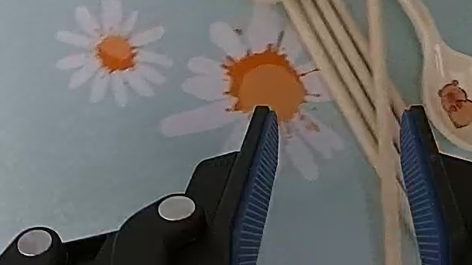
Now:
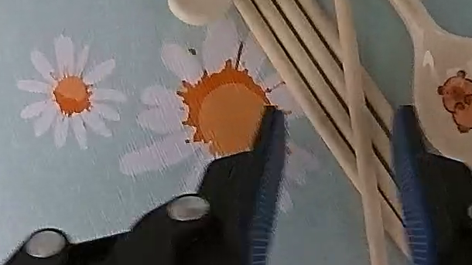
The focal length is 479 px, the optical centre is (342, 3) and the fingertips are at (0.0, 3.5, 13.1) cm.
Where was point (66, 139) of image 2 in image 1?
[103, 95]
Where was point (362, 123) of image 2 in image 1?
[385, 113]
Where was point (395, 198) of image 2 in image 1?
[406, 180]
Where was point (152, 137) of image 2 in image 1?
[194, 103]
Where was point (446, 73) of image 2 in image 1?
[445, 80]
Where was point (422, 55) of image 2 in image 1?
[433, 63]
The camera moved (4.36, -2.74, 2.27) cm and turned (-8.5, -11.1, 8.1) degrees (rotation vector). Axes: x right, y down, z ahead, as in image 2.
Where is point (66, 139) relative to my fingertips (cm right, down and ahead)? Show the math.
Match in image 1: (103, 95)
Lens distortion: too large to triangulate
Estimated depth: about 13.0 cm
Right of the camera: about -8.8 cm
Down from the camera: about 4.4 cm
From the fingertips = (right, down, depth) - fingertips = (-8.8, 4.4, 13.0) - (0.0, 3.5, 13.1) = (-8.8, 0.9, -0.1) cm
Would the fingertips close on that exact spot? no
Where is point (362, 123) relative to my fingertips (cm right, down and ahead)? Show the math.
Match in image 1: (385, 113)
Lens distortion: small
Corrected for the turn = (385, 113) rotated by (8.5, 11.1, -8.1) degrees = (490, 29)
Shift in x = 490 - 362 = 128 px
Pixels from centre = 490 - 342 = 148 px
Depth = (focal length * move right - pixels from centre * move ahead) / shift = (479 * 4.36 - 148 * 2.27) / 128 = (2088.44 - 335.96) / 128 = 1752.48 / 128 = 13.7 cm
Right of the camera = (x - centre x) * depth / focal length = (362 - 342) * 13.7 / 479 = 0.6 cm
Down from the camera = (y - centre y) * depth / focal length = (123 - 3) * 13.7 / 479 = 3.4 cm
From the fingertips = (right, down, depth) - fingertips = (0.6, 3.4, 13.7) - (0.0, 3.5, 13.1) = (0.6, -0.1, 0.6) cm
Would the fingertips close on that exact spot? maybe
